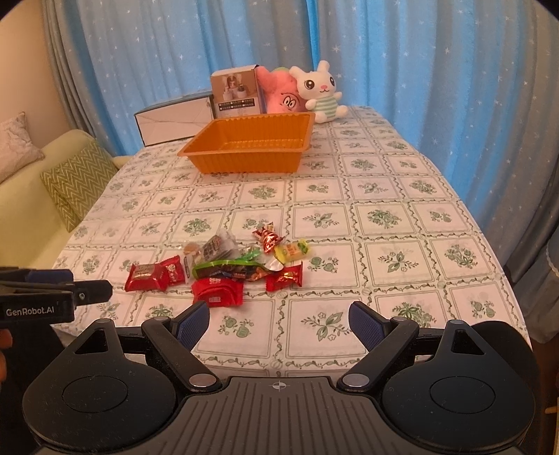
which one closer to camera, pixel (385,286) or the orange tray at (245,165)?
pixel (385,286)
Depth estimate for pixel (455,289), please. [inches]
~10.7 inches
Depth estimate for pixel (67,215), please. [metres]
~1.044 metres
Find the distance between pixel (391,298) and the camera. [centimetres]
~28.4 centimetres
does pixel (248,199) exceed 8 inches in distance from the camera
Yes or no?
yes
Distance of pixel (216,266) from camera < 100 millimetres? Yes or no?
no
